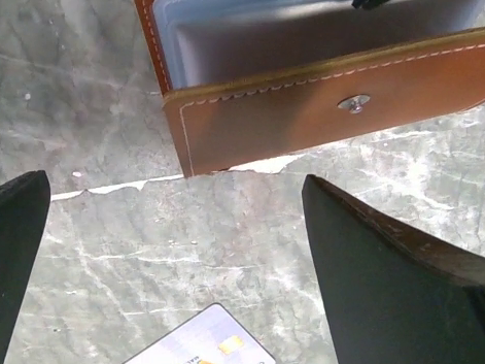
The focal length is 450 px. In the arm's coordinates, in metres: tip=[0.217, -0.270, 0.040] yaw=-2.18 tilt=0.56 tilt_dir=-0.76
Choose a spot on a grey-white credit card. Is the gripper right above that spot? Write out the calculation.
Grey-white credit card: at (211, 344)
Where the gripper would land: (171, 144)
Error right in the picture ≈ 0.018 m
Error up in the picture ≈ -0.108 m
Picture right, in the arm's axes = (cos(yaw), sin(yaw)) = (cos(-2.18), sin(-2.18)) = (-0.572, -0.820)
Picture up, in the arm's axes = (-sin(yaw), cos(yaw)) = (0.820, -0.572)
Move = error right · picture right + error up · picture up = 0.018 · (-0.572, -0.820) + (-0.108) · (0.820, -0.572) = (-0.099, 0.047) m
Goal = tip + move = (0.217, -0.270) + (-0.099, 0.047) = (0.118, -0.223) m
Distance to move = √((-0.099)² + 0.047²) = 0.110 m
Lined up (within 0.02 m)? 0.110 ≥ 0.02, so no
